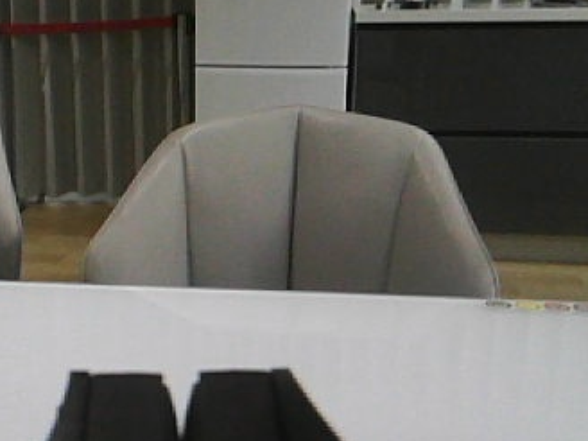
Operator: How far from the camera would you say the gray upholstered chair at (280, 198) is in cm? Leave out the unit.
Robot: 111.2
